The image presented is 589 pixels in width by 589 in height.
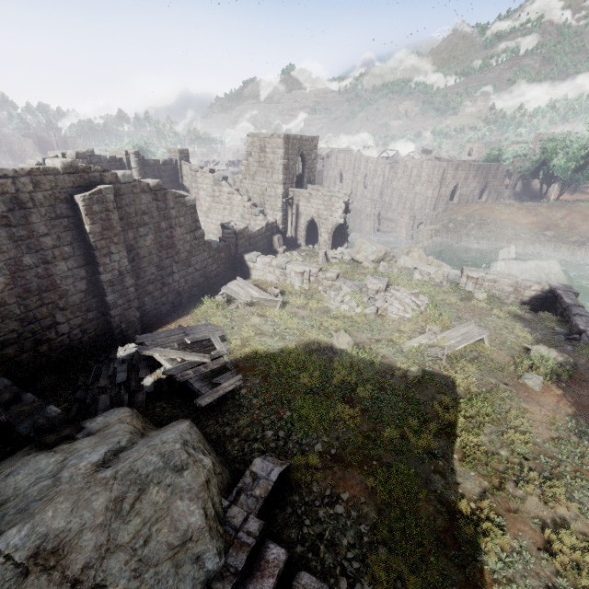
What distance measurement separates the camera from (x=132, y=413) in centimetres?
859

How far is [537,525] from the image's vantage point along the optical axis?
6617mm

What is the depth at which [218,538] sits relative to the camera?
18.5 feet

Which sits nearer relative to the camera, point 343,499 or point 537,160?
point 343,499

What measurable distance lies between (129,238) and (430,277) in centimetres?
1842

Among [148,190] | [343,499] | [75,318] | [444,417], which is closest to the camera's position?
[343,499]

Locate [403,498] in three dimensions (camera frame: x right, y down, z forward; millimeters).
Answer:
(2675, 4999, 7223)

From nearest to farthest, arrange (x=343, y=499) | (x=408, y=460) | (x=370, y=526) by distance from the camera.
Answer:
(x=370, y=526) → (x=343, y=499) → (x=408, y=460)

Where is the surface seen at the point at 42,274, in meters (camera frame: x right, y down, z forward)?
(-8.79, -0.69, 10.28)

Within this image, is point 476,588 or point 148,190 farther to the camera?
point 148,190

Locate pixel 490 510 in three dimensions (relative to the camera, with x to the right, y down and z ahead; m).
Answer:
(4.62, 5.10, 6.95)

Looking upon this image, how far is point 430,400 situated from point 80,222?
1413 centimetres

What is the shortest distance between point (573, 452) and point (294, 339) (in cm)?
981

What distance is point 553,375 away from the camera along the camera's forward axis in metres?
11.2

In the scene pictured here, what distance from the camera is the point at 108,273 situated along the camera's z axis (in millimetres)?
12000

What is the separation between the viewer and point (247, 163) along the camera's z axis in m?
28.5

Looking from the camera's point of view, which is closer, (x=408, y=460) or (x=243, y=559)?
(x=243, y=559)

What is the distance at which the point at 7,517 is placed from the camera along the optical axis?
557 cm

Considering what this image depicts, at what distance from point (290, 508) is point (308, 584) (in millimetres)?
1544

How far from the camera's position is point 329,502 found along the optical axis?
715 cm

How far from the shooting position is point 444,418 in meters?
9.30

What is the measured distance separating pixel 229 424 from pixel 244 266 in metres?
13.0

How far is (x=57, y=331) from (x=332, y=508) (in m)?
11.4
